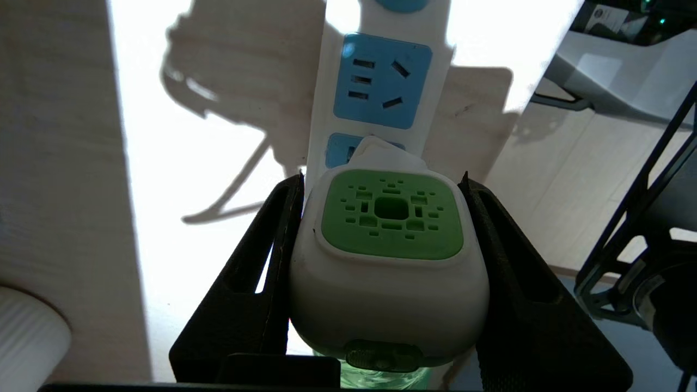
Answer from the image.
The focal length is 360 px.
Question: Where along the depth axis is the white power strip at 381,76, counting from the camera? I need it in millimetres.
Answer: It's roughly 152 mm from the lens.

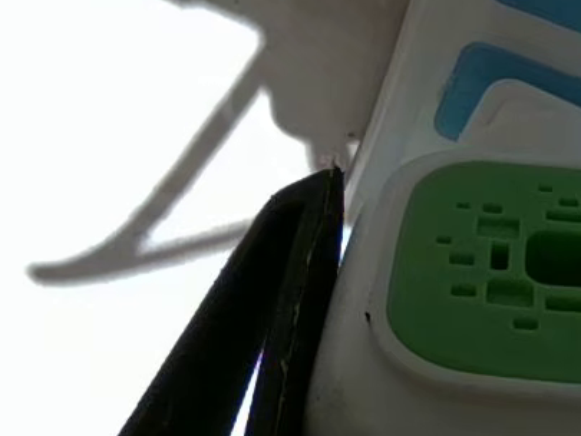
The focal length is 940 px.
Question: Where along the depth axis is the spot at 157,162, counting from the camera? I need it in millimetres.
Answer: It's roughly 208 mm from the lens.

